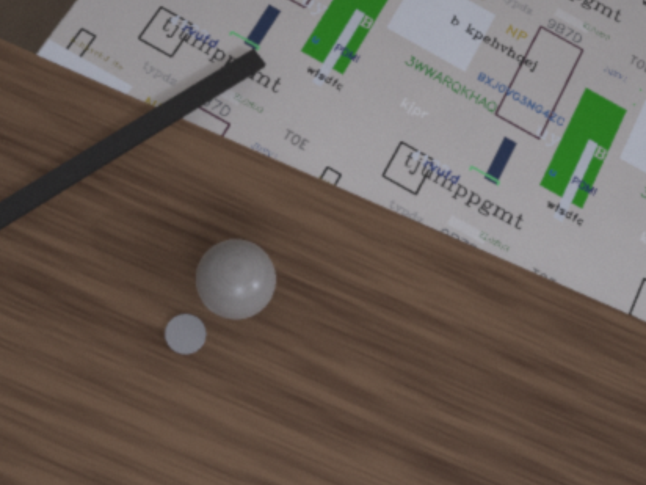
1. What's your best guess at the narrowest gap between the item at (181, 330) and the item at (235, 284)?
about 1.2 cm
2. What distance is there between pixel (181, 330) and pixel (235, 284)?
about 5.1 cm
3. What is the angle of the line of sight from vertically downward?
about 20°
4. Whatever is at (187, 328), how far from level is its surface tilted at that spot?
about 0°
